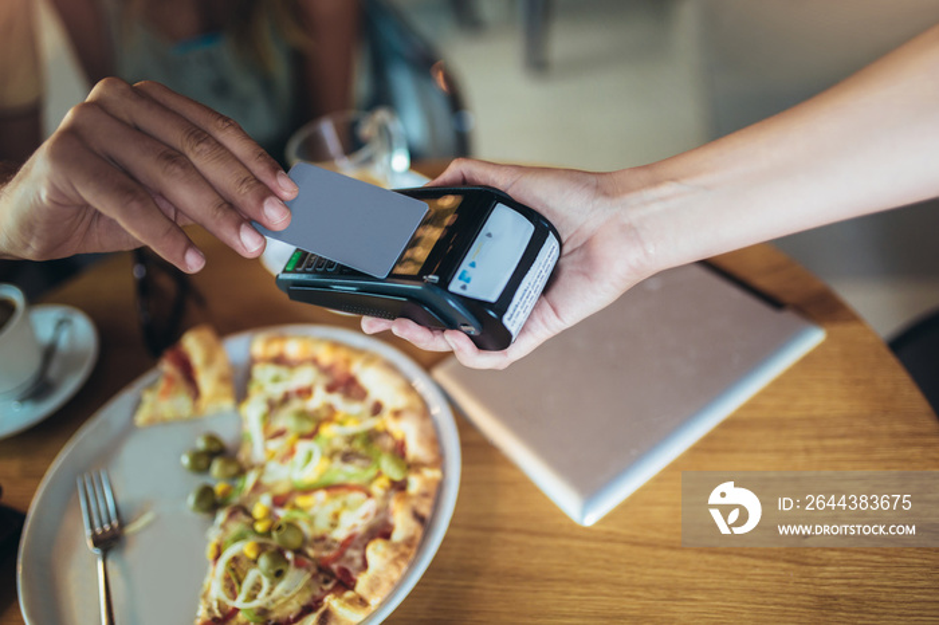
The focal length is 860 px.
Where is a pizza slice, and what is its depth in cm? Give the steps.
Pixel: (189, 380)
Edge pixels: (145, 425), (222, 344)
Size in pixels = sqrt((222 - 145)**2 + (425 - 344)**2) = 112 px
Physical size ~ 8.8 cm
Distance from the camera = focal length * physical size / size in pixels = 860 * 8.8 / 112 = 67.6 cm
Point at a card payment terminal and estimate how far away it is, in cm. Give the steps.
Pixel: (446, 267)
Edge pixels: (285, 291), (558, 251)
Size in pixels = sqrt((558 - 285)**2 + (291 - 251)**2) = 276 px
Physical size ~ 17.2 cm
Distance from the camera = focal length * physical size / size in pixels = 860 * 17.2 / 276 = 53.6 cm
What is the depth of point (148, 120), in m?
0.544
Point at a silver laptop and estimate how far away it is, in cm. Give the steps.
Pixel: (631, 385)
Edge pixels: (496, 444), (792, 313)
Size in pixels = sqrt((792 - 496)**2 + (444 - 313)**2) = 324 px
Physical size ~ 23.5 cm
Distance from the camera = focal length * physical size / size in pixels = 860 * 23.5 / 324 = 62.4 cm
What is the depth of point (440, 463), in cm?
59.7
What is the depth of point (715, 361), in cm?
62.5
